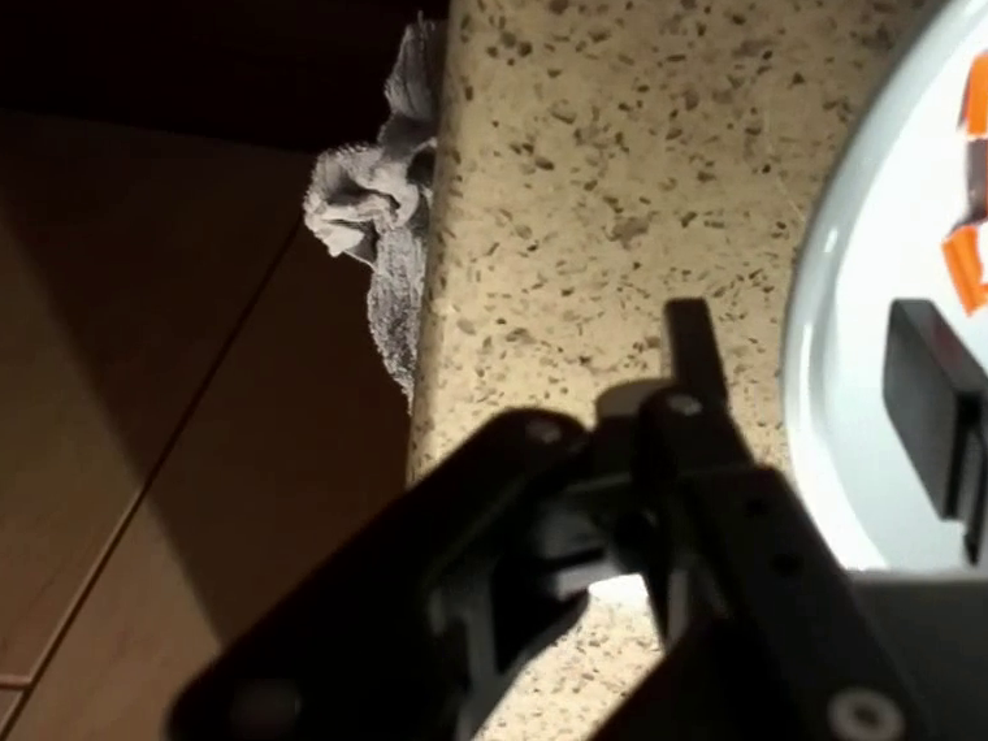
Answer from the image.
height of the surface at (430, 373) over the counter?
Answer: 0.0 centimeters
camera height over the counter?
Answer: 20.1 centimeters
